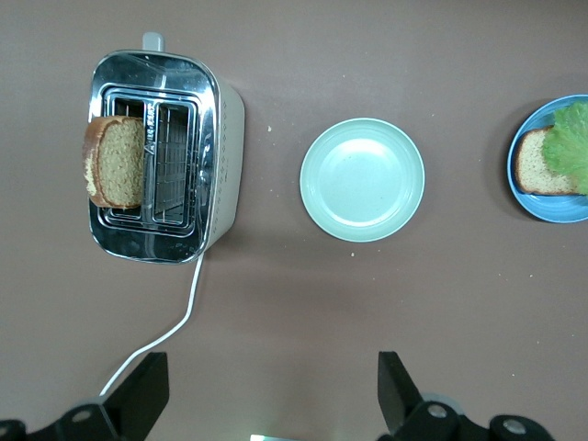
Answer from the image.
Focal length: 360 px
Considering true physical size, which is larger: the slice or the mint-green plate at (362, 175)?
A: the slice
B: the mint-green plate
B
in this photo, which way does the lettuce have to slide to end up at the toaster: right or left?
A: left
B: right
A
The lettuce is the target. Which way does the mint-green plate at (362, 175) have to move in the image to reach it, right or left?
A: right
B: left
A
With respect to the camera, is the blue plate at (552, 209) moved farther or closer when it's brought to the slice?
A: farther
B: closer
B
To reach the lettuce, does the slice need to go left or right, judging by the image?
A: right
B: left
A
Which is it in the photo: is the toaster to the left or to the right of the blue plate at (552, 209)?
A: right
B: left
B
